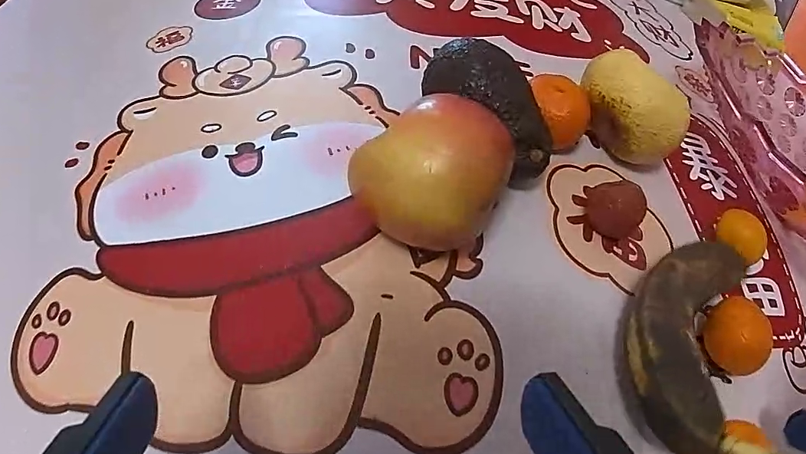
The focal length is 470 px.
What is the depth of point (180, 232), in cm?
21.0
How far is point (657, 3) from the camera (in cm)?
45.2
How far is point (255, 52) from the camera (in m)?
0.300
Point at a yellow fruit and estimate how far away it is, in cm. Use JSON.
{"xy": [640, 114], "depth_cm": 21.0}
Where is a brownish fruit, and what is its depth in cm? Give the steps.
Location: (432, 176)
Endpoints: (397, 119), (483, 229)
Size in the image = √((483 − 397)² + (229 − 119)²) = 140 px
True size ≈ 5.3 cm
Distance = focal length × true size ÷ size in the image = 470 × 5.3 ÷ 140 = 17.8 cm
